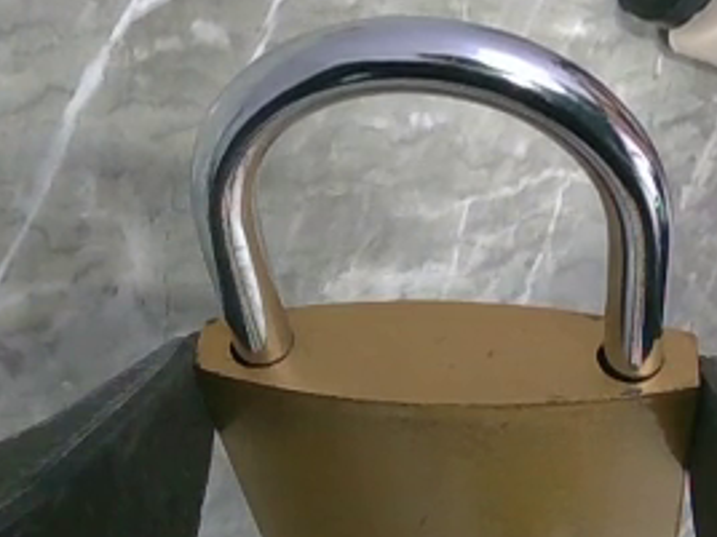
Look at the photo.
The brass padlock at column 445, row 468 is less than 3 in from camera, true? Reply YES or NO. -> NO
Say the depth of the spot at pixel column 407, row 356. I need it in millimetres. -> 136 mm
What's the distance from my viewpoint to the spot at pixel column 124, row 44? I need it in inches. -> 8.8 in
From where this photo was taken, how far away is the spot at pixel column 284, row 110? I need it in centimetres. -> 11.4 cm
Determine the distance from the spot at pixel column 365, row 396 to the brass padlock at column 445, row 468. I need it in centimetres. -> 1.4 cm
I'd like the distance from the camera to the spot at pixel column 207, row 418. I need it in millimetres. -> 143 mm
